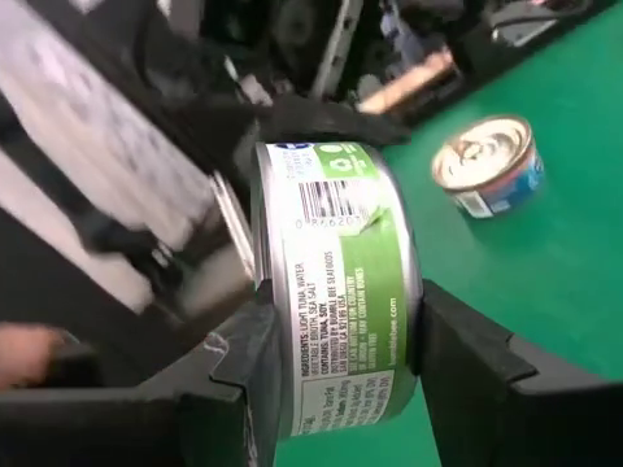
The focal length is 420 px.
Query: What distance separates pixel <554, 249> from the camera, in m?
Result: It's roughly 0.296 m from the lens.
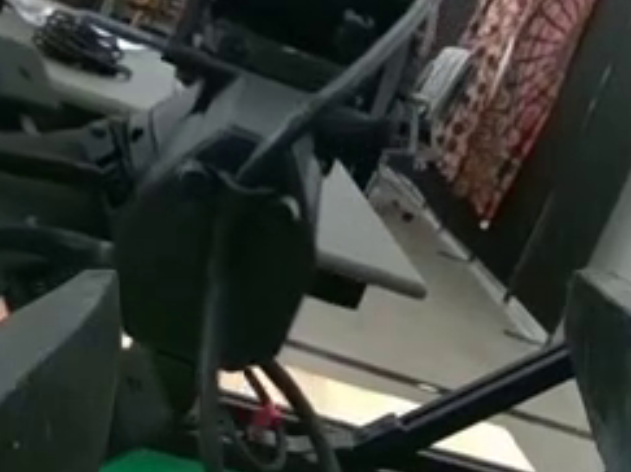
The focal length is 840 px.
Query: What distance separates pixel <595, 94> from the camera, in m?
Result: It's roughly 3.912 m from the lens.
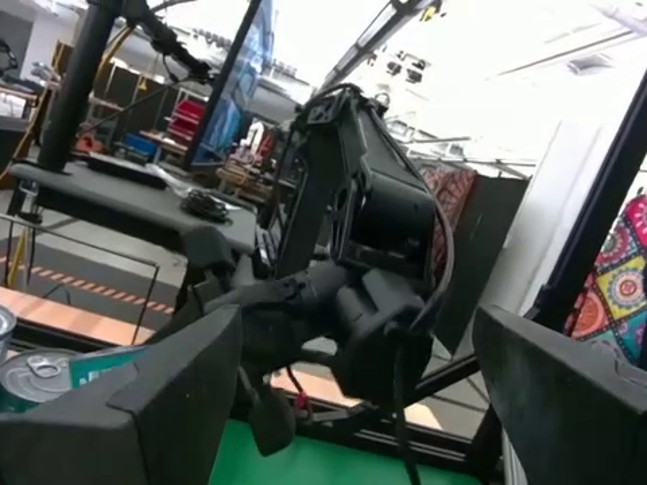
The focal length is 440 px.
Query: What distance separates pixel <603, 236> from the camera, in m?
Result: It's roughly 0.567 m from the lens.
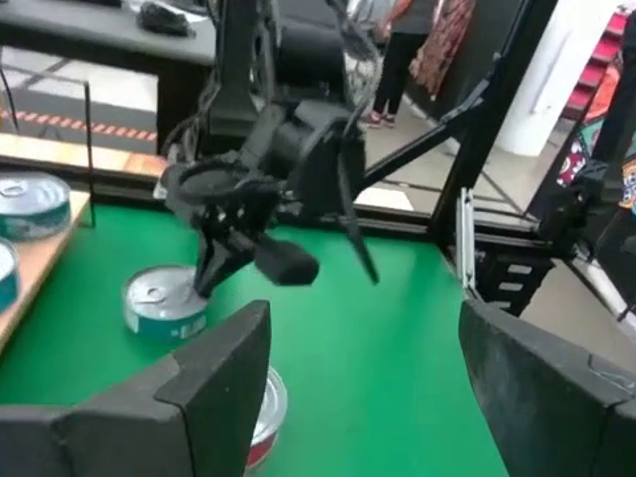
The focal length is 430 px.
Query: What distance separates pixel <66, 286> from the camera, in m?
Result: It's roughly 0.448 m from the lens.
